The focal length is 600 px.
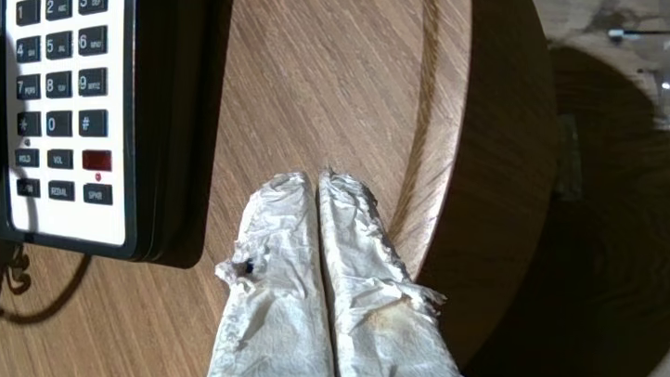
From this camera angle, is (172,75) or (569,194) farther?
(569,194)

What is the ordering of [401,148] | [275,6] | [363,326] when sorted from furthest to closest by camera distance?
[275,6] → [401,148] → [363,326]

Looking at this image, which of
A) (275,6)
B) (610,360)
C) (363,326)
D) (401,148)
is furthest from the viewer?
(610,360)

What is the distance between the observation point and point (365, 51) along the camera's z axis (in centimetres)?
20.3

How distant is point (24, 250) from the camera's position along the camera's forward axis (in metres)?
0.286

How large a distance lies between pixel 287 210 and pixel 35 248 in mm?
228

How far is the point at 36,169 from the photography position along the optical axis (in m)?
0.233

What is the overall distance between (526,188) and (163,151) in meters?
0.143

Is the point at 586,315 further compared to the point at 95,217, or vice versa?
the point at 586,315

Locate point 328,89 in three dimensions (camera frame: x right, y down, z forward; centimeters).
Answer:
(-0.3, -3.4, 20.9)

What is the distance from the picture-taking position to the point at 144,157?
0.680ft

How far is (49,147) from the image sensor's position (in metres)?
0.228

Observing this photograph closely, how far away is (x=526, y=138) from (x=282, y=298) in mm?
171

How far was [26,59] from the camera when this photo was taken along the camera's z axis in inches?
9.08

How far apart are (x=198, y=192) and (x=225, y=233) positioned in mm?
22

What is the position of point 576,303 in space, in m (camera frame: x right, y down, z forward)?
(0.277, 0.135, 0.722)

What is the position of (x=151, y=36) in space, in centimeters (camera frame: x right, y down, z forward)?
(-6.5, -5.3, 20.7)

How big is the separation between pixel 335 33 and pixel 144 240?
99 millimetres

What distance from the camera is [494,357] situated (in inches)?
30.12

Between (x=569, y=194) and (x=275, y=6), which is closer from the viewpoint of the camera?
(x=275, y=6)

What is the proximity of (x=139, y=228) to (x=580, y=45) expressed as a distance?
658 mm

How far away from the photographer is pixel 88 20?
213 mm

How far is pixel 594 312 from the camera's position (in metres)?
0.712
